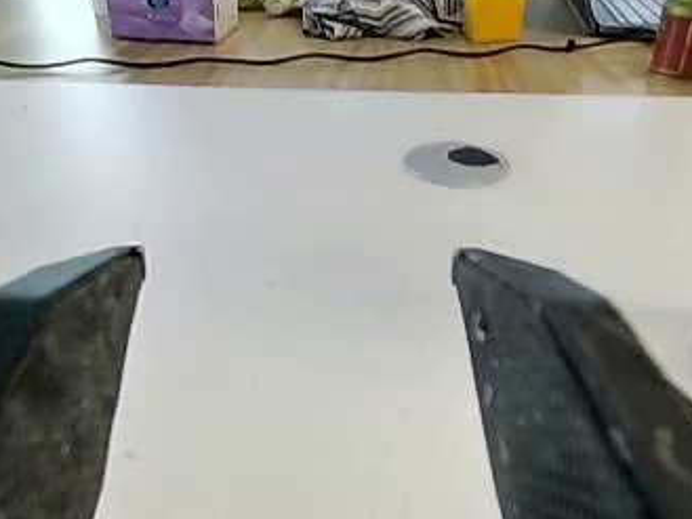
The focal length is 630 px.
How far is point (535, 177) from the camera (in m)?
0.34
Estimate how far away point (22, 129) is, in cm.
41.6
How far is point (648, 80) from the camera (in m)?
0.52
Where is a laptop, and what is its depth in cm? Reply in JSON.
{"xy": [611, 7], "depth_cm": 72.1}
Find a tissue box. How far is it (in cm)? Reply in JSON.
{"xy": [186, 7], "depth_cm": 67.9}
